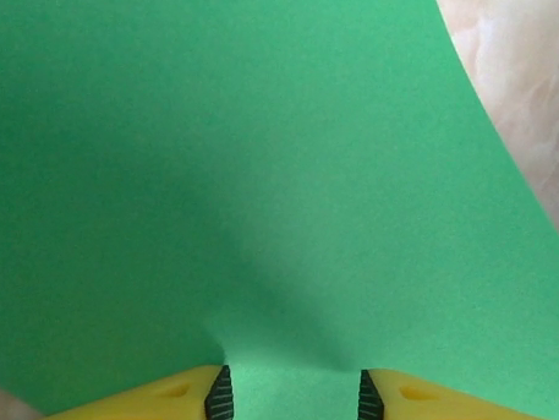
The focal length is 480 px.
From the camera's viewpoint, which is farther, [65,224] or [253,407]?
[253,407]

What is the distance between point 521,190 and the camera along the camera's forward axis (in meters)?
0.134

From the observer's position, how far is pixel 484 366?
15.2 cm

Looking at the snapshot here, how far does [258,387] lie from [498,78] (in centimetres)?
9.0

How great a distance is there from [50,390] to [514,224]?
0.123 m

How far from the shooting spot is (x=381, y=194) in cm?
10.1

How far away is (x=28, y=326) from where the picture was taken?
0.224ft

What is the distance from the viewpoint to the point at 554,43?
125 mm

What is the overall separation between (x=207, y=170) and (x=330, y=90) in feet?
0.088

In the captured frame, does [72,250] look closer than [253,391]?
Yes

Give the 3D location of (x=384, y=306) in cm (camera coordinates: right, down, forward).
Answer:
(2.5, 2.3, 11.3)

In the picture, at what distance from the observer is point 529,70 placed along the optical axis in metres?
0.121

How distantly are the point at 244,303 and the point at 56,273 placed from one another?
0.110 feet

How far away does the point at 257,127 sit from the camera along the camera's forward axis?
0.258 ft

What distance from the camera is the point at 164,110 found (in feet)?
0.227

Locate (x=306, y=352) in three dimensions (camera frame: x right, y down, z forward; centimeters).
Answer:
(0.6, 3.0, 10.3)

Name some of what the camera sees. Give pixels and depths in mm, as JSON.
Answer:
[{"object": "sheet", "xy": [275, 137], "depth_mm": 81}]

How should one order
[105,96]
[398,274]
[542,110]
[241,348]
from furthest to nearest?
1. [542,110]
2. [398,274]
3. [241,348]
4. [105,96]
